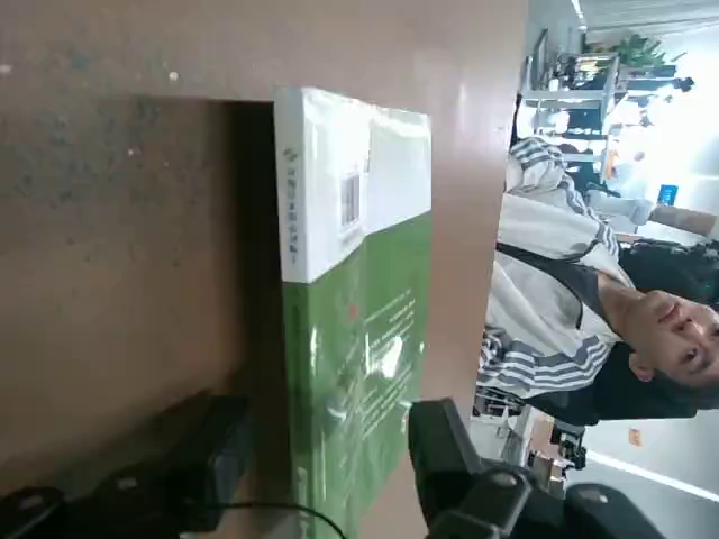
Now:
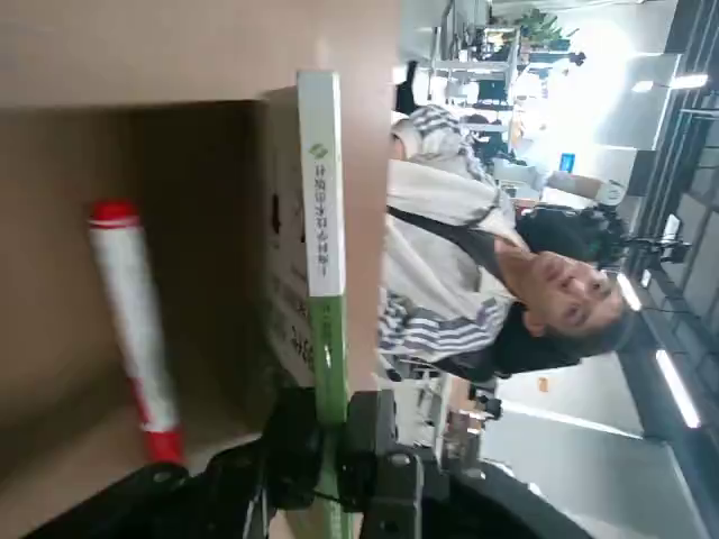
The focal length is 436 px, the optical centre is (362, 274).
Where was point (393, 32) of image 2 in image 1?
[516, 72]
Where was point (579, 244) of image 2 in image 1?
[690, 283]
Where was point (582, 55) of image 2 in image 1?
[689, 81]
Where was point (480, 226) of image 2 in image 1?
[581, 261]
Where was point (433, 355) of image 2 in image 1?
[527, 391]
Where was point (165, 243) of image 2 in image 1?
hidden
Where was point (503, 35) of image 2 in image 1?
[598, 63]
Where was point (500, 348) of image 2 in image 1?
[599, 391]
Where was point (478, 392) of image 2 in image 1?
[562, 436]
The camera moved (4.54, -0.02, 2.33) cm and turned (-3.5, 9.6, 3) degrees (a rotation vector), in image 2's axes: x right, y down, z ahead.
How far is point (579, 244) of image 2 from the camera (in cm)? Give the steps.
Match in image 1: (690, 283)
Lens distortion: small
Without the rotation = (690, 283) rotated by (3.5, -9.6, -3) degrees = (587, 243)
Shift in x = 587 - 579 = 8 px, too small to triangulate
Depth ~ 107.0 cm
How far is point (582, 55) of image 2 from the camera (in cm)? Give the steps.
Match in image 1: (689, 81)
Lens distortion: small
Without the rotation = (689, 81) rotated by (3.5, -9.6, -3) degrees = (584, 56)
Shift in x = 584 - 582 = 2 px, too small to triangulate
Depth ~ 489.7 cm
